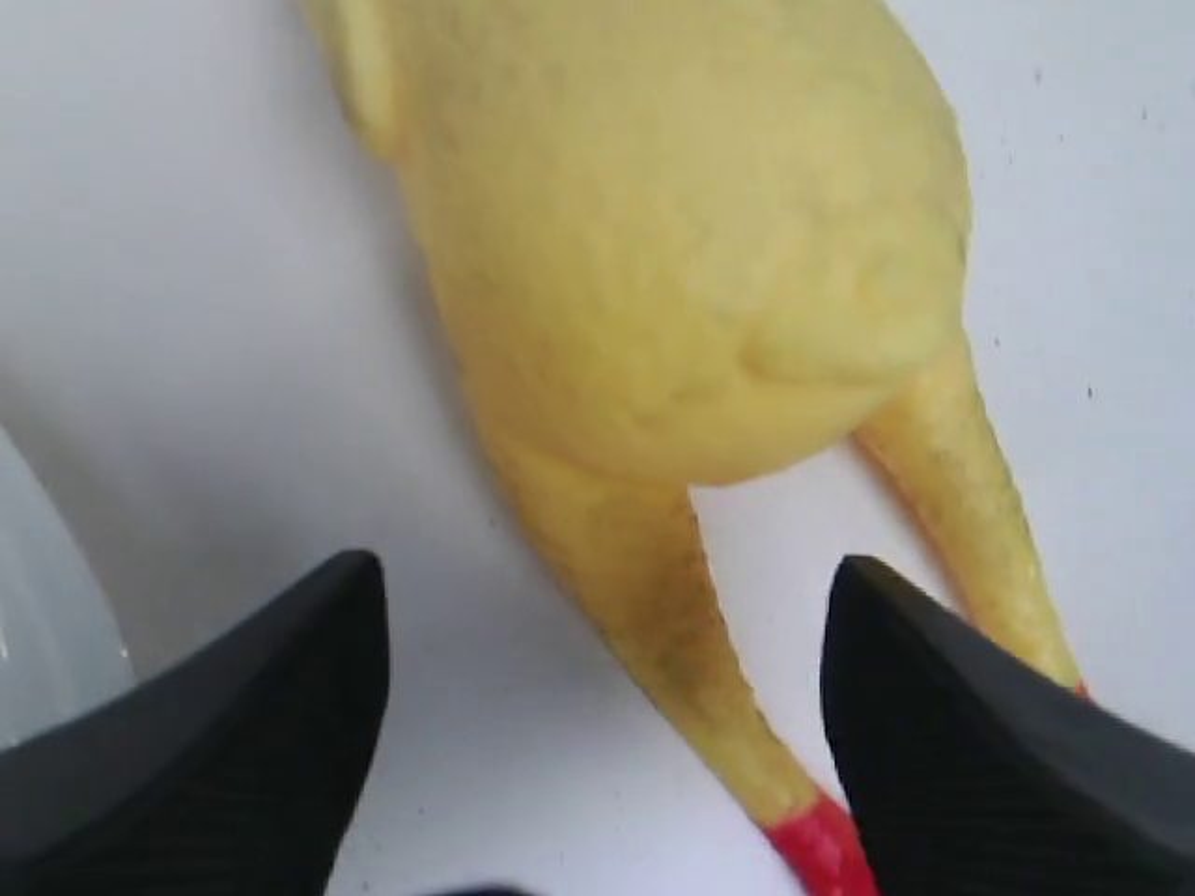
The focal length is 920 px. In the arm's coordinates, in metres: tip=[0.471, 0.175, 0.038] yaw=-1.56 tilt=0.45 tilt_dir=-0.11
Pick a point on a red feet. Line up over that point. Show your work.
Red feet: pixel (818, 844)
Where the gripper would land: (586, 625)
Error right in the image ≈ 0.042 m
Error up in the image ≈ -0.037 m
Image right, in the arm's axes = (cos(yaw), sin(yaw)) = (cos(-1.56), sin(-1.56)) = (0.011, -1.000)
Image up, in the arm's axes = (-sin(yaw), cos(yaw)) = (1.000, 0.011)
Move = error right × image right + error up × image up = 0.042 × (0.011, -1.000) + (-0.037) × (1.000, 0.011) = (-0.037, -0.042) m
Goal = tip + move = (0.471, 0.175) + (-0.037, -0.042) = (0.434, 0.133) m
Length of the move = √((-0.037)² + (-0.042)²) = 0.056 m
Lined up to begin with (within 0.02 m)? 0.056 ≥ 0.02, so no
